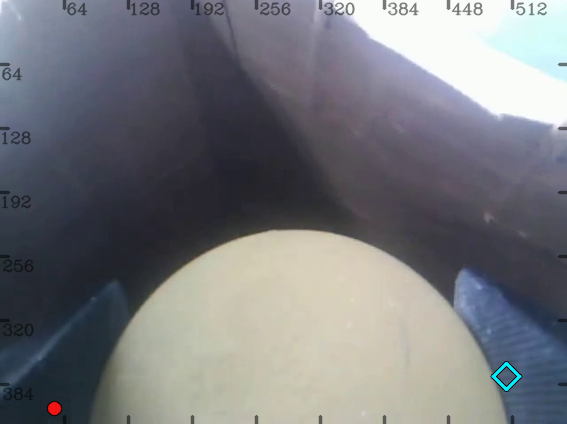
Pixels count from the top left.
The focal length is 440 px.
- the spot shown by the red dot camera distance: 0.09 metres.
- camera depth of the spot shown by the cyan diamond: 0.10 metres.
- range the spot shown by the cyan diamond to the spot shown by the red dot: 0.10 metres.
